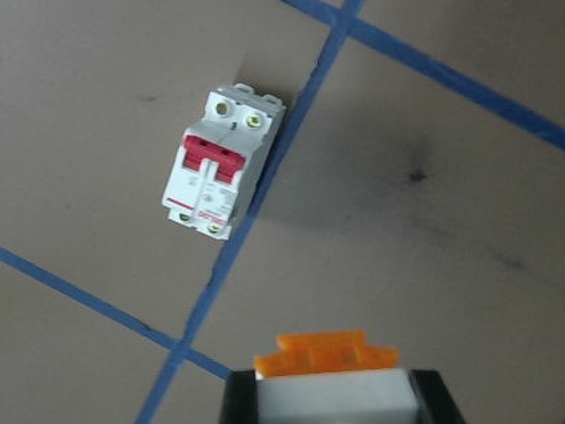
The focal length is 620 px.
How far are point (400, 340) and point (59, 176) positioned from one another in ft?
0.785

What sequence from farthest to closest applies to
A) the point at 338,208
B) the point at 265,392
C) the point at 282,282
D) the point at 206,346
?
the point at 206,346, the point at 282,282, the point at 338,208, the point at 265,392

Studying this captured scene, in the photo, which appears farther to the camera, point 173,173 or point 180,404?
point 180,404

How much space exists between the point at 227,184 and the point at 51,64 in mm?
151

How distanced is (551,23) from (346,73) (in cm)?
10.8

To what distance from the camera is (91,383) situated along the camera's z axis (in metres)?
0.444

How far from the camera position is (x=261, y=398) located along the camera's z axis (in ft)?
0.460

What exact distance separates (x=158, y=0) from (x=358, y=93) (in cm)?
12.4

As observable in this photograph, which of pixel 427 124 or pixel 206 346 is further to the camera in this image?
pixel 206 346

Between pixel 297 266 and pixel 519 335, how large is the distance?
0.139 meters

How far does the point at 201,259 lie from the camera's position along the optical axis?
393mm

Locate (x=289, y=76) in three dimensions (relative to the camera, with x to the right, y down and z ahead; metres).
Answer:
(0.004, -0.076, 0.343)

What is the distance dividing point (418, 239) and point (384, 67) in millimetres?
103

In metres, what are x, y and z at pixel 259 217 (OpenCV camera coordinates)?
(-0.014, 0.003, 0.376)

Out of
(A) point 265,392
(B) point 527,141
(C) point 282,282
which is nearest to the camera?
(A) point 265,392

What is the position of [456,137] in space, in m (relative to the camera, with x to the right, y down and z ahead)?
(0.096, -0.041, 0.337)

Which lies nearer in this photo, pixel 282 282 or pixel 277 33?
pixel 277 33

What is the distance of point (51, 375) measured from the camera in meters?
0.448

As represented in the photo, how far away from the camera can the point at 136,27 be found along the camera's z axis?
350 millimetres

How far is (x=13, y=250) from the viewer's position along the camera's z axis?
41.8cm

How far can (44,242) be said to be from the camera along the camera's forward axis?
0.411 metres

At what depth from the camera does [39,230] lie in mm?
409

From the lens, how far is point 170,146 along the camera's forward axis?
371mm
